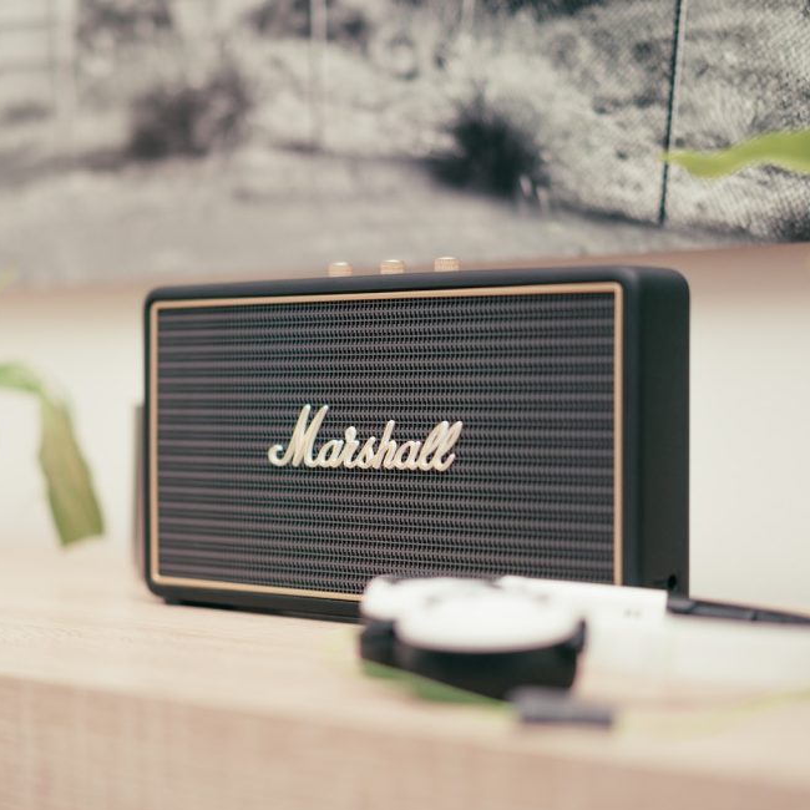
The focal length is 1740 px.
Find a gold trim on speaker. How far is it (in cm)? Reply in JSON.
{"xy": [360, 298], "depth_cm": 80.2}
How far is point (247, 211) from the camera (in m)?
1.062
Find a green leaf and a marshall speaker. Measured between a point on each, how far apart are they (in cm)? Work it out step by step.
Green leaf: at (768, 155), depth ≈ 66.3 cm
Marshall speaker: at (415, 433), depth ≈ 78.7 cm
Offset across the image ≈ 16.5 cm
Depth offset = 78.7 - 66.3 = 12.4 cm
Straight-line distance = √(offset across the image² + depth offset²) = √(16.5² + 12.4²) = 20.6 cm
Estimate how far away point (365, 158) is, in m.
1.015
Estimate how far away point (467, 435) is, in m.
0.773
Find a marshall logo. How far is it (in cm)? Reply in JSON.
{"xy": [365, 450], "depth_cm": 79.8}
